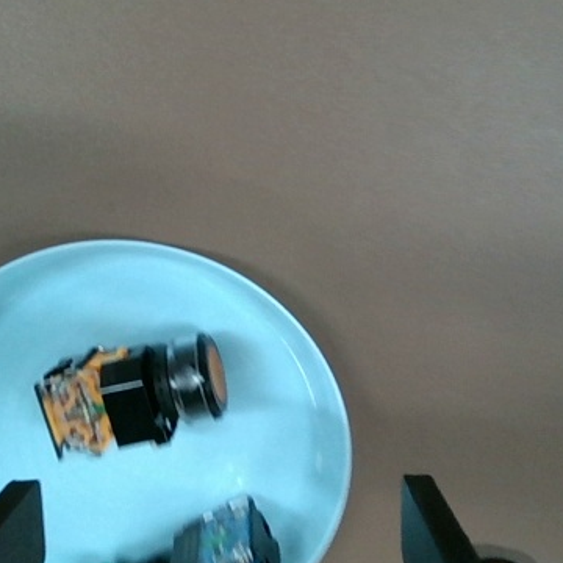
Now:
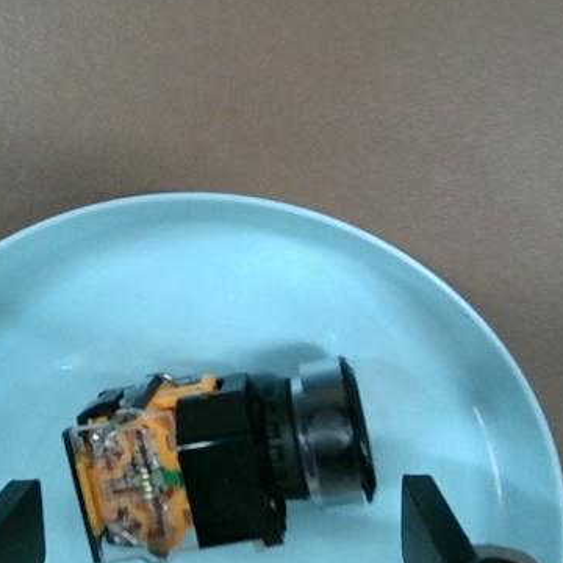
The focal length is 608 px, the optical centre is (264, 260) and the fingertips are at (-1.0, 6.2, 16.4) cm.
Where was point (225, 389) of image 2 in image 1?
[131, 355]
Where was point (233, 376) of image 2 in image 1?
[138, 346]
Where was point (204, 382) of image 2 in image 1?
[119, 351]
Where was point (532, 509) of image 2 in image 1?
[333, 425]
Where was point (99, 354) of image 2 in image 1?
[60, 332]
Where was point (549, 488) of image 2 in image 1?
[338, 411]
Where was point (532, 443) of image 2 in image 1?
[327, 384]
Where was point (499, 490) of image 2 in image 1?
[317, 413]
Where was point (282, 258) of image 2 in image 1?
[169, 271]
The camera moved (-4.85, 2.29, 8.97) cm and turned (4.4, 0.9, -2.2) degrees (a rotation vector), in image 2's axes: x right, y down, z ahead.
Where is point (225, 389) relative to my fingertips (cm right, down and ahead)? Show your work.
Same point in image 1: (131, 355)
Lens distortion: small
With the camera's turn undone = (131, 355) rotated by (-4.4, -0.9, 2.2) degrees = (114, 398)
Disparity in x = 114 - 225 = -111 px
Pixels from centre = 114 - 264 = -150 px
Depth = (focal length * move right - pixels from centre * move ahead) / disparity = (608 * (-4.85) - (-150) * 8.97) / (-111) = (-2948.8 - (-1345.5)) / (-111) = -1603.3 / (-111) = 14.4 cm
Right of the camera = (x - centre x) * depth / focal length = (225 - 264) * 14.4 / 608 = -0.9 cm
Down from the camera = (y - centre y) * depth / focal length = (389 - 260) * 14.4 / 608 = 3.1 cm
Offset = (right, down, depth) - fingertips = (-0.9, 3.1, 14.4) - (-1.0, 6.2, 16.4) = (0.1, -3.1, -2.0) cm
Between the fingers? no
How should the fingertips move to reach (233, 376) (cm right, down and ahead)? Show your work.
Same point in image 1: (138, 346)
Lens distortion: small
With the camera's turn undone = (138, 346) rotated by (-4.4, -0.9, 2.2) degrees = (122, 389)
Disparity in x = 122 - 233 = -111 px
Pixels from centre = 122 - 264 = -142 px
Depth = (focal length * move right - pixels from centre * move ahead) / disparity = (608 * (-4.85) - (-142) * 8.97) / (-111) = (-2948.8 - (-1273.74)) / (-111) = -1675.06 / (-111) = 15.1 cm
Right of the camera = (x - centre x) * depth / focal length = (233 - 264) * 15.1 / 608 = -0.8 cm
Down from the camera = (y - centre y) * depth / focal length = (376 - 260) * 15.1 / 608 = 2.9 cm
Offset = (right, down, depth) - fingertips = (-0.8, 2.9, 15.1) - (-1.0, 6.2, 16.4) = (0.2, -3.3, -1.3) cm
Between the fingers? no
